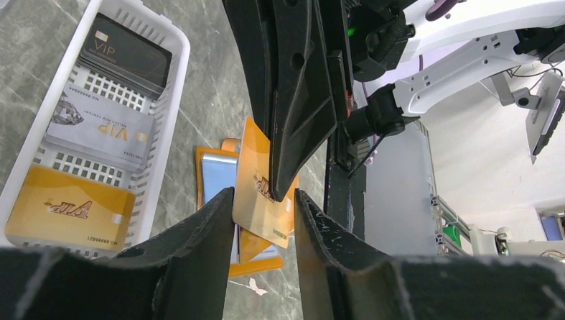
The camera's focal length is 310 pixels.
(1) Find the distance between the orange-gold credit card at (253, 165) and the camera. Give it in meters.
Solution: It's roughly 0.164 m from the lens.
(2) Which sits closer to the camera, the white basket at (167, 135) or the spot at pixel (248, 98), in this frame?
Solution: The white basket at (167, 135) is nearer the lens.
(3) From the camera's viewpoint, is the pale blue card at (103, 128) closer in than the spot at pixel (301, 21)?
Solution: No
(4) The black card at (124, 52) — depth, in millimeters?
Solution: Somewhere near 328 mm.
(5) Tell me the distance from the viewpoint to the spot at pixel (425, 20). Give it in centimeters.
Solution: 29.9 cm, roughly.
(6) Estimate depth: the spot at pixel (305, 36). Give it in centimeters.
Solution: About 17.2 cm.
